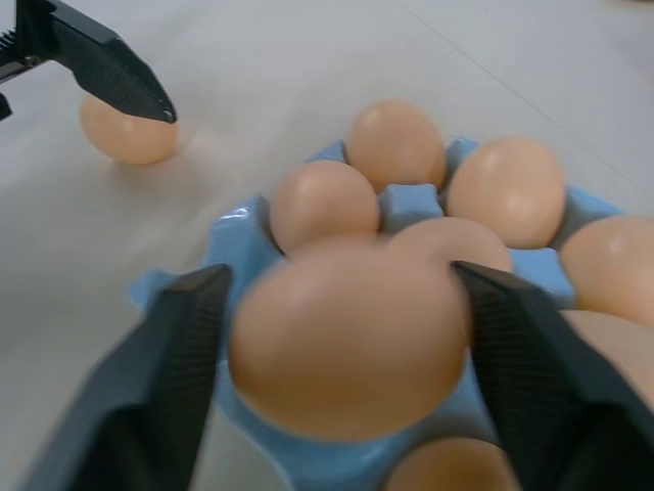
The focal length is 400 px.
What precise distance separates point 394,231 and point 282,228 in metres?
0.044

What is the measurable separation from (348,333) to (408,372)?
1.3 cm

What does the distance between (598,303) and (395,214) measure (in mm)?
75

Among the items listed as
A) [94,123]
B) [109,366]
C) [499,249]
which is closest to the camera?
[109,366]

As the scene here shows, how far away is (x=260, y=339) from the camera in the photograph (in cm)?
7.8

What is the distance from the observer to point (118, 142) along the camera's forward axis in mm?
201

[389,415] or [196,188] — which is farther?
[196,188]

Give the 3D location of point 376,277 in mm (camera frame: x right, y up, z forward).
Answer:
(11, -6, 79)

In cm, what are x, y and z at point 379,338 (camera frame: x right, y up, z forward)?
(1.1, -1.7, 7.4)

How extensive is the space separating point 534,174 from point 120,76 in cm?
15.9

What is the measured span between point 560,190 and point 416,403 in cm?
12.0

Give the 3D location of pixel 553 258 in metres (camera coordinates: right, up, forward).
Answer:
(0.086, -0.005, 0.149)

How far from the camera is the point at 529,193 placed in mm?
149

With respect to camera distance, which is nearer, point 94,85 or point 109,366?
point 109,366

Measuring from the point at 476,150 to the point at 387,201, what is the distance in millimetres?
43

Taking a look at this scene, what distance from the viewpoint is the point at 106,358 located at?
0.208 ft

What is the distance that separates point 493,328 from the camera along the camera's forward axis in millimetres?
79

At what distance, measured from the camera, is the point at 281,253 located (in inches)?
6.18

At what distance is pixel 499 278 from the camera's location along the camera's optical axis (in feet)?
0.273

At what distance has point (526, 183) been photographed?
150 millimetres

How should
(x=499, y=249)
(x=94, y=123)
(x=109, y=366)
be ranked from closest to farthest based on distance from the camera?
(x=109, y=366) < (x=499, y=249) < (x=94, y=123)

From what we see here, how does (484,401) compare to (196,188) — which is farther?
(196,188)

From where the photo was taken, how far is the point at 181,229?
0.627 ft
